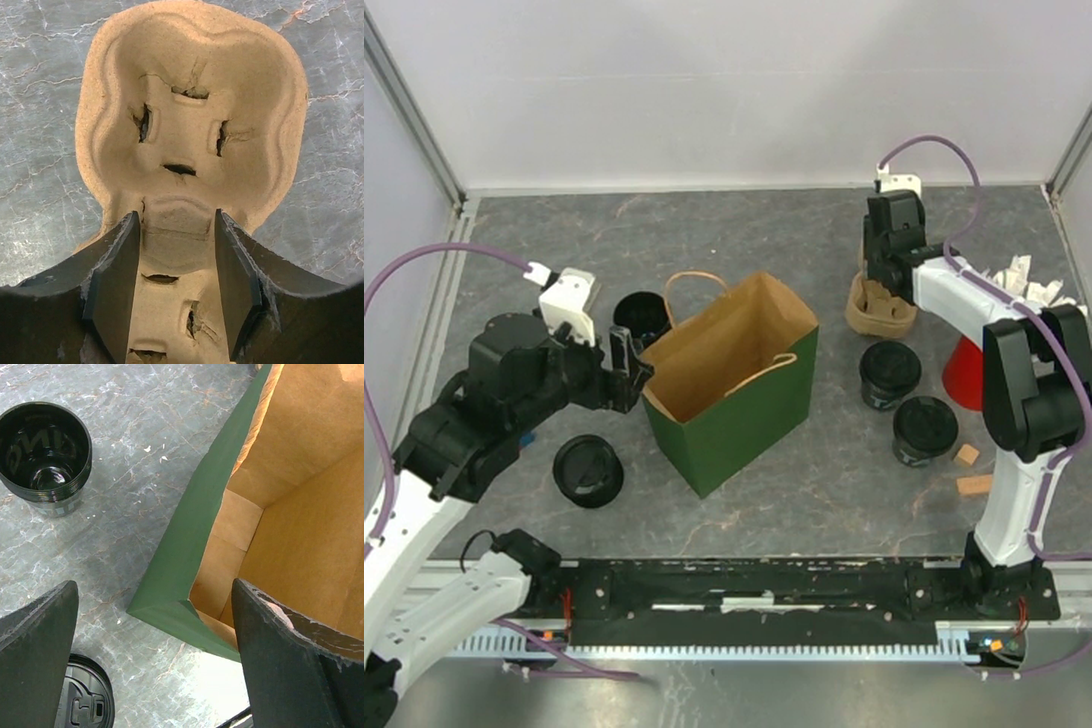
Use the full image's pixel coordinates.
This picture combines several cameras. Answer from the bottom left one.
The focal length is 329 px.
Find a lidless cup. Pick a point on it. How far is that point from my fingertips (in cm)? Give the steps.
Where the fingertips would meet: pixel (153, 588), depth ≈ 14.9 cm
Lidless cup: pixel (39, 451), depth ≈ 35.7 cm
Ahead = object depth − fingertip depth = 35.7 − 14.9 = 20.8 cm
Right of the fingertips ≈ -12.7 cm
Down from the fingertips ≈ -12.3 cm
Total distance = √(ahead² + right² + down²) = √(20.8² + (-12.7)² + (-12.3)²) = 27.3 cm
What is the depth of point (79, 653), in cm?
37.0
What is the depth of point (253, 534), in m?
0.431
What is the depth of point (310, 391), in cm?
24.1
